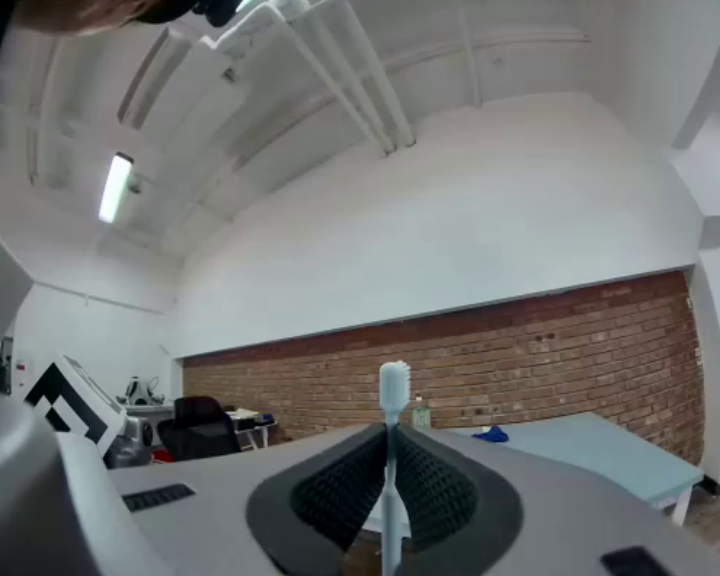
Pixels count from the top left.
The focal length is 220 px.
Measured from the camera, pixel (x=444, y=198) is 52.5 in away.
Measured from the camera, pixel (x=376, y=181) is 66.0 in away.
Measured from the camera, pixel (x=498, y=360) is 40.6 in away.
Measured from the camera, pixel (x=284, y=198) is 89.5 in away.
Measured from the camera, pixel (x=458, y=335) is 46.7 in away.
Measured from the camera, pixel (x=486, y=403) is 39.0 in away.
